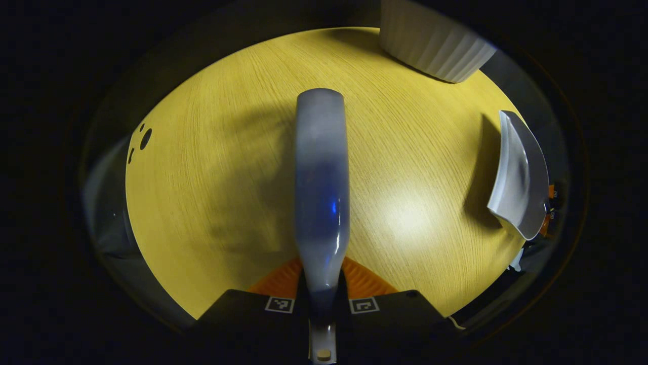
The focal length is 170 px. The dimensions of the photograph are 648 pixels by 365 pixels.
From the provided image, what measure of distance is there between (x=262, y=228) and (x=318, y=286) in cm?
8.4

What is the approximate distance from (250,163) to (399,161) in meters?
0.151

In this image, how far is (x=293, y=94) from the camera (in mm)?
161

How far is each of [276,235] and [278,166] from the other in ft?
0.252

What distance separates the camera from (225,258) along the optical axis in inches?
5.79

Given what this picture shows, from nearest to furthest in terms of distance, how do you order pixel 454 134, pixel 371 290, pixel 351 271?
pixel 371 290, pixel 351 271, pixel 454 134

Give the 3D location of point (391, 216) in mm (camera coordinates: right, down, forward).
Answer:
(64, 32, 141)

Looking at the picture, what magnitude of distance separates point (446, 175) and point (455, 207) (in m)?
0.042

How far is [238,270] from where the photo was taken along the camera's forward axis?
0.145m

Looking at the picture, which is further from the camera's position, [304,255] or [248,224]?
[248,224]

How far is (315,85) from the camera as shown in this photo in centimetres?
16.0

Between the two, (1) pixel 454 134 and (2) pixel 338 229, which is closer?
(2) pixel 338 229

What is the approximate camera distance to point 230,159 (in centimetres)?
15.7

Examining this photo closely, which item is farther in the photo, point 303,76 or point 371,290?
point 303,76

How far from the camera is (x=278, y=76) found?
0.545 feet

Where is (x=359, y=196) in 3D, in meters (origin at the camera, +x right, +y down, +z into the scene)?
(0.033, 0.011, 0.145)

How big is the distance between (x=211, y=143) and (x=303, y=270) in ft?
0.625

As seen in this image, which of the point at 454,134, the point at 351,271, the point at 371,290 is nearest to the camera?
the point at 371,290

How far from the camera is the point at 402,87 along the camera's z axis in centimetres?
15.4

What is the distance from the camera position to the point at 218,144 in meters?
0.161

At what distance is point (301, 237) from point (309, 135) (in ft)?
0.269

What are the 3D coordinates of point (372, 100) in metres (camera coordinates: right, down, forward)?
(0.055, -0.109, 0.154)

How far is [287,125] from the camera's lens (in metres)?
0.157
